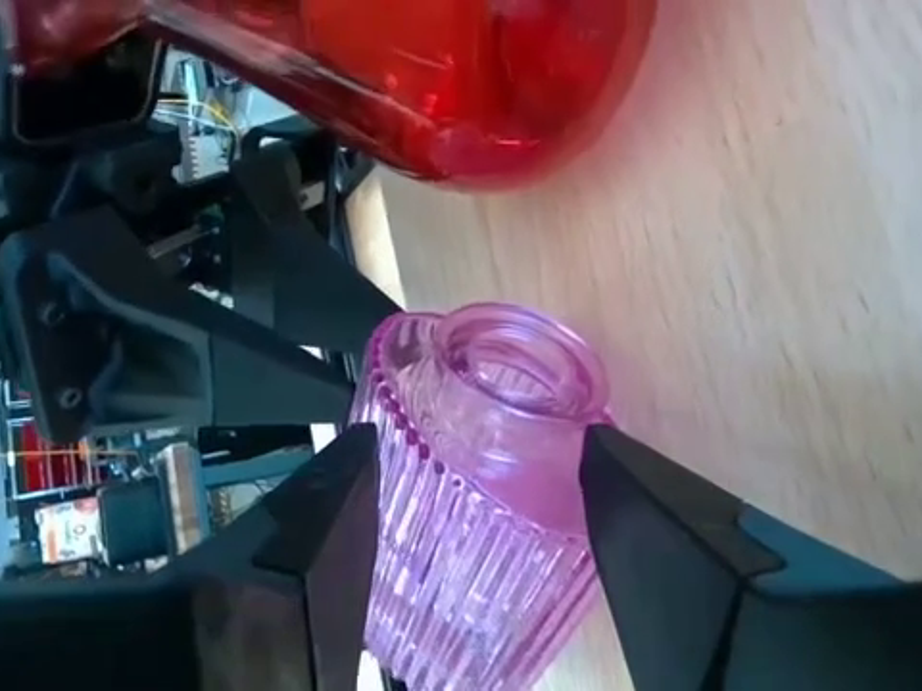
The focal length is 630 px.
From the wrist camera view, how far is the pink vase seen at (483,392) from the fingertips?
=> The separation between the fingertips and the pink vase seen at (483,392) measures 1.3 cm.
